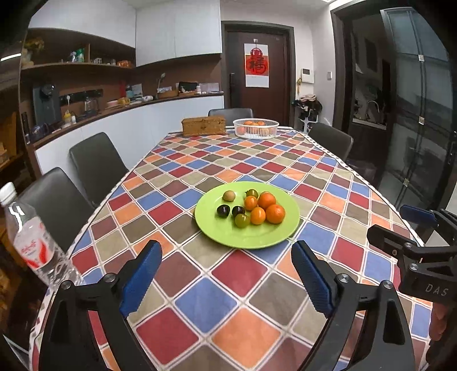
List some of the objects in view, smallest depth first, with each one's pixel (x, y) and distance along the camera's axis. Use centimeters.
1. green plate: [224, 231]; 32.7 cm
2. green cherry tomato: [242, 221]; 32.8 cm
3. orange fruit: [275, 214]; 32.9 cm
4. orange fruit: [258, 215]; 33.2 cm
5. orange fruit: [266, 199]; 36.2 cm
6. orange fruit: [250, 202]; 36.7 cm
7. green cherry tomato: [252, 192]; 40.4 cm
8. dark gray chair: [337, 141]; 69.5 cm
9. dark gray chair: [99, 166]; 85.0 cm
10. white plastic basket: [268, 131]; 85.6 cm
11. brown wicker box: [214, 125]; 96.1 cm
12. dark gray chair: [231, 114]; 128.5 cm
13. white intercom: [307, 75]; 180.2 cm

